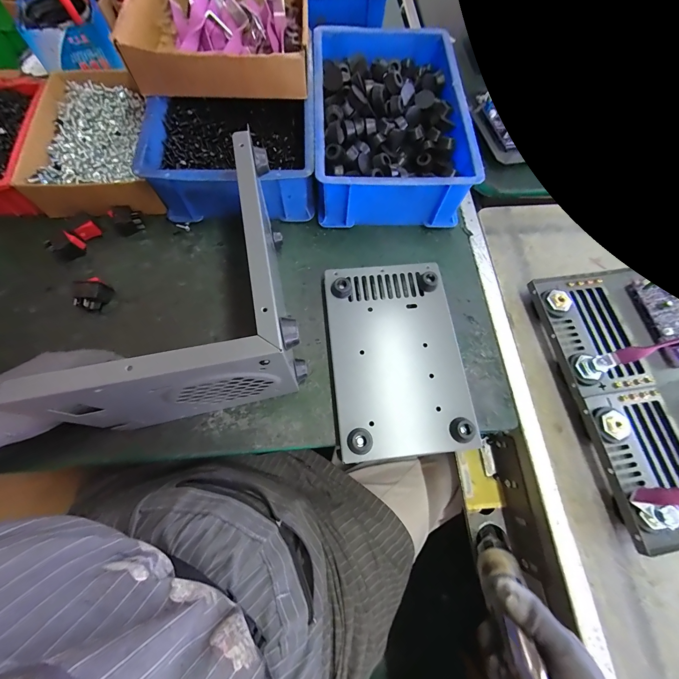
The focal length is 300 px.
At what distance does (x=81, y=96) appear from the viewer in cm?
43.5

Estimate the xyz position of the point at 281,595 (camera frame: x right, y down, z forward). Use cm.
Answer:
(-5.7, 25.4, 30.2)

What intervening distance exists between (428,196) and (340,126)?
0.466 feet

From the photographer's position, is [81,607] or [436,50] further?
[436,50]

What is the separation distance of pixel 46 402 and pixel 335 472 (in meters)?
0.38

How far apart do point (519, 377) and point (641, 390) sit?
13.7 cm

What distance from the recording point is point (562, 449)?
1.124 ft

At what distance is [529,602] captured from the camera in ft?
0.81

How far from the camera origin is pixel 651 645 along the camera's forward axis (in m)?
0.29

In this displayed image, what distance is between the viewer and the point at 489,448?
39.9 centimetres

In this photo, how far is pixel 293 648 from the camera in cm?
29.4

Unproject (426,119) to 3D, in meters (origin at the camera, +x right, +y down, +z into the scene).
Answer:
(0.120, -0.304, 0.421)

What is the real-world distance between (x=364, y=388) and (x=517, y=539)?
0.26m

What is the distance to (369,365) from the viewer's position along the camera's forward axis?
0.35 meters

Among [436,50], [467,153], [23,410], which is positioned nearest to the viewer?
[23,410]

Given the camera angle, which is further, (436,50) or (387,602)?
(436,50)

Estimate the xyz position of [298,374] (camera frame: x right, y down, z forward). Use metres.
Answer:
(-0.045, 0.039, 0.332)

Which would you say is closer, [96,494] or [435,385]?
[435,385]

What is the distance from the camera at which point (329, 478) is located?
486mm

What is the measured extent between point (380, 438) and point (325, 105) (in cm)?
41.8

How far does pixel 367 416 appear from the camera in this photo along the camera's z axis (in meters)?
0.33

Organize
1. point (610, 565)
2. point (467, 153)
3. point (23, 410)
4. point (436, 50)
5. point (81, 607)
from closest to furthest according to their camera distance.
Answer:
1. point (81, 607)
2. point (23, 410)
3. point (610, 565)
4. point (467, 153)
5. point (436, 50)

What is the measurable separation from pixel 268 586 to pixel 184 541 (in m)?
0.09
